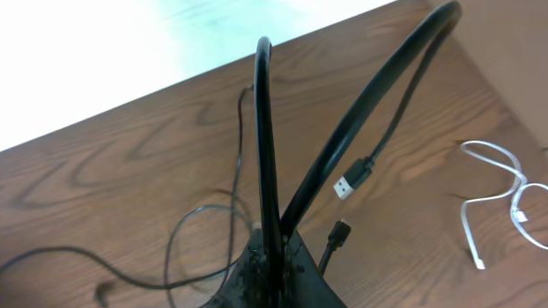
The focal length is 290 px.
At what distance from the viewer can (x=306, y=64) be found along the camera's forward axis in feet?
1.88

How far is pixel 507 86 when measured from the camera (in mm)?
543

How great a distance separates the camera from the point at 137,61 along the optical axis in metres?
0.45

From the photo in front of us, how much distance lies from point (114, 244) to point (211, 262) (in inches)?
6.35

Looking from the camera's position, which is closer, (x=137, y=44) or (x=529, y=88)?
(x=137, y=44)

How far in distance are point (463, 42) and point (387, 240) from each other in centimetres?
44.1

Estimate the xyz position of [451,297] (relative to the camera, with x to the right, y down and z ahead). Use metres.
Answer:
(0.284, 0.230, 0.457)

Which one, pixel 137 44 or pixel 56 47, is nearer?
pixel 56 47

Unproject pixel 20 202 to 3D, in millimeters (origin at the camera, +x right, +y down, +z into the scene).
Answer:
(-431, 83, 475)

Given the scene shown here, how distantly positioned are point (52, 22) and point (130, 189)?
0.880 feet

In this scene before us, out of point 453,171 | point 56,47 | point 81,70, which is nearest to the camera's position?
point 56,47

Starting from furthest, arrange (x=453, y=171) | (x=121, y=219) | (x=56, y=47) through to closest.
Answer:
(x=453, y=171) > (x=121, y=219) > (x=56, y=47)

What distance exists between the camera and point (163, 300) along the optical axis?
441 millimetres

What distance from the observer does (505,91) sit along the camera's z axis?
553mm

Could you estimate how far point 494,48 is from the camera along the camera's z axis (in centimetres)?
53.5

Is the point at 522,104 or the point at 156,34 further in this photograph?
the point at 522,104

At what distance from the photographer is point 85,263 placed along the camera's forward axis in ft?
1.48

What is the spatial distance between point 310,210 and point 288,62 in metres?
0.29

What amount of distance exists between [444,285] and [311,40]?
1.653ft

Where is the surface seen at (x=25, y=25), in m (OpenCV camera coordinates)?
(-0.290, -0.151, 0.327)

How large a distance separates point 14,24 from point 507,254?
0.78m

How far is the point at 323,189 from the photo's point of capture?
0.50m

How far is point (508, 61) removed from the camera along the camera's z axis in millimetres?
521
